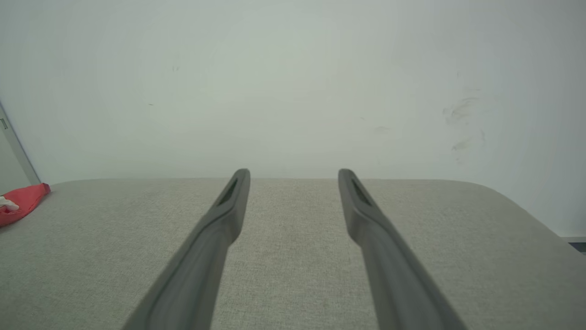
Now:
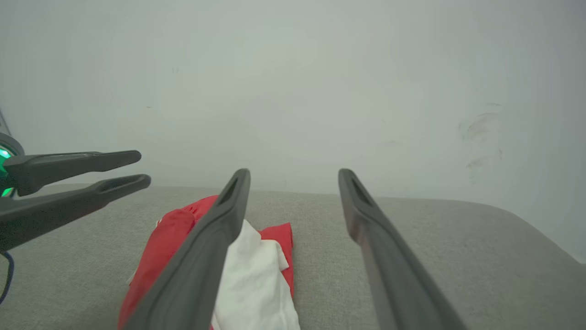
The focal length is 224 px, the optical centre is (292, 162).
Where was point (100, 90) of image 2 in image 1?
[104, 89]
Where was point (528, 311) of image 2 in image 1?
[496, 264]
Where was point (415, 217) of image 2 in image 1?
[401, 194]
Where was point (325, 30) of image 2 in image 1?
[315, 25]
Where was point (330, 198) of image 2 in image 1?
[325, 181]
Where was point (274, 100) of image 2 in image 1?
[269, 93]
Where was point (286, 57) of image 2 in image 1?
[279, 52]
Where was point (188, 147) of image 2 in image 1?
[191, 141]
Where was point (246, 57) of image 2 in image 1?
[242, 54]
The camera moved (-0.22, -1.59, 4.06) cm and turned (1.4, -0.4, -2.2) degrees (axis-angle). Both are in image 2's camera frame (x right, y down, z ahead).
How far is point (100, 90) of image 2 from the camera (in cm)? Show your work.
Same point in image 1: (104, 89)
Lens distortion: too large to triangulate
Depth by eye: about 62.1 cm
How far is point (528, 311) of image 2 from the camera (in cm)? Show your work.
Same point in image 1: (496, 264)
Lens distortion: too large to triangulate
Depth by eye: about 21.6 cm
